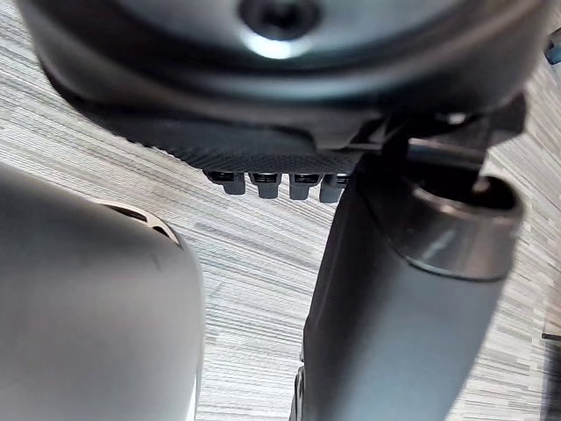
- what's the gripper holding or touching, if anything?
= it doesn't seem to be holding or touching anything.
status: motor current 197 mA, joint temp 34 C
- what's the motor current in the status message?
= 197 mA
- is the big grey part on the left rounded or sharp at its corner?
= its corner is smoothly rounded.
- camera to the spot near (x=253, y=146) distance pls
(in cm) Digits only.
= 5.0
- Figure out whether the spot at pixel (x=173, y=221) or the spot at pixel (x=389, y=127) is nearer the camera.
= spot at pixel (x=389, y=127)
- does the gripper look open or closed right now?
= it looks open, with the grey parts on the left and right spread apart.
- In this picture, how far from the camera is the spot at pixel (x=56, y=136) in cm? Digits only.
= 45.2
